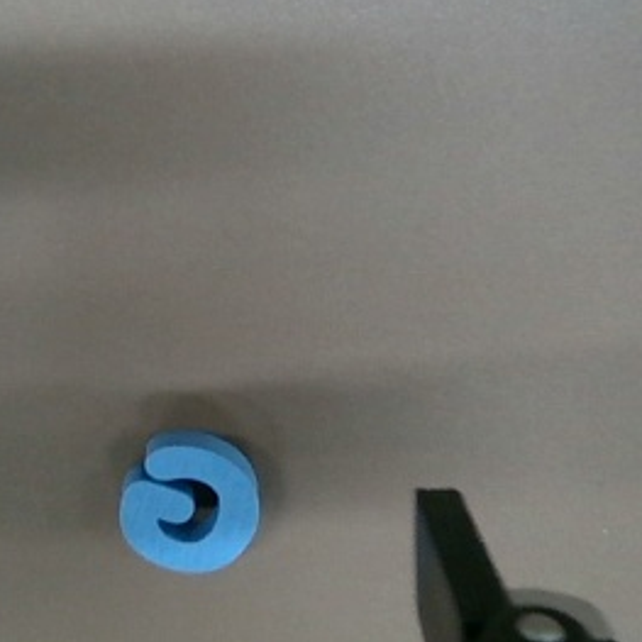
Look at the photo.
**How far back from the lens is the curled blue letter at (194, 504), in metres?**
0.213 metres

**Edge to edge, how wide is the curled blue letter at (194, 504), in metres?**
0.032 metres

